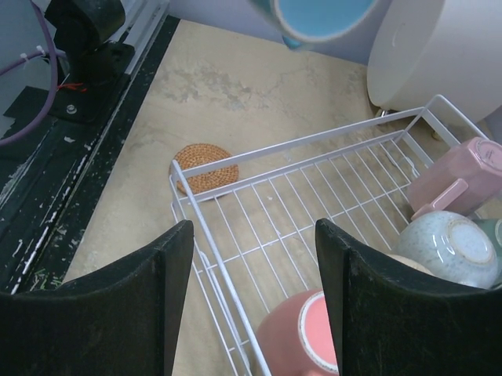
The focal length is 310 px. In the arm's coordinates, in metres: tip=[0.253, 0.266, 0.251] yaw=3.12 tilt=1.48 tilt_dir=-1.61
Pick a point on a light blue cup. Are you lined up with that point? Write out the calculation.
Light blue cup: pixel (307, 23)
Where the gripper would land if lowered vertically: (228, 286)
Error right in the image ≈ 0.014 m
Error up in the image ≈ 0.079 m
Image right, in the arm's axes = (cos(yaw), sin(yaw)) = (cos(3.12), sin(3.12)) = (-1.000, 0.022)
Image up, in the arm's axes = (-sin(yaw), cos(yaw)) = (-0.022, -1.000)
Move = error right * image right + error up * image up = 0.014 * (-1.000, 0.022) + 0.079 * (-0.022, -1.000) = (-0.016, -0.079) m
Target = tip + move = (0.253, 0.266) + (-0.016, -0.079) = (0.237, 0.187) m
Length of the move = sqrt((-0.016)^2 + (-0.079)^2) = 0.081 m
Lined up (within 0.02 m)? 0.081 >= 0.02, so no
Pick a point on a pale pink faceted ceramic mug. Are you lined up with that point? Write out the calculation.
Pale pink faceted ceramic mug: pixel (464, 178)
Where the gripper would land if lowered vertically: (228, 286)
Error right in the image ≈ 0.275 m
Error up in the image ≈ 0.145 m
Image right, in the arm's axes = (cos(yaw), sin(yaw)) = (cos(3.12), sin(3.12)) = (-1.000, 0.022)
Image up, in the arm's axes = (-sin(yaw), cos(yaw)) = (-0.022, -1.000)
Move = error right * image right + error up * image up = 0.275 * (-1.000, 0.022) + 0.145 * (-0.022, -1.000) = (-0.278, -0.139) m
Target = tip + move = (0.253, 0.266) + (-0.278, -0.139) = (-0.025, 0.127) m
Length of the move = sqrt((-0.278)^2 + (-0.139)^2) = 0.311 m
Lined up (within 0.02 m)? 0.311 >= 0.02, so no
